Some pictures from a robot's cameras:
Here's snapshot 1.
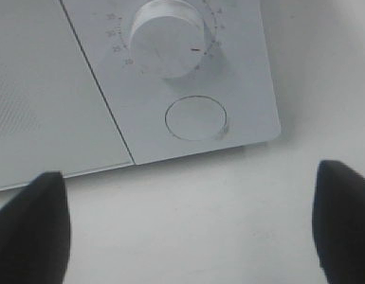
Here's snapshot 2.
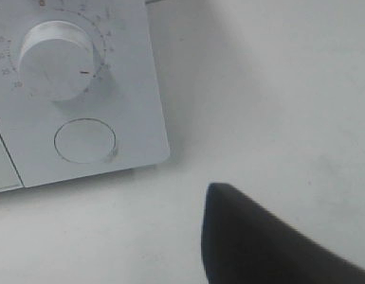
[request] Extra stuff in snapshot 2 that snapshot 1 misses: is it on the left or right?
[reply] right
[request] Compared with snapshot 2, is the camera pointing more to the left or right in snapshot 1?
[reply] left
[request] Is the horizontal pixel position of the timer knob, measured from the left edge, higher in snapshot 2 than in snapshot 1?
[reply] no
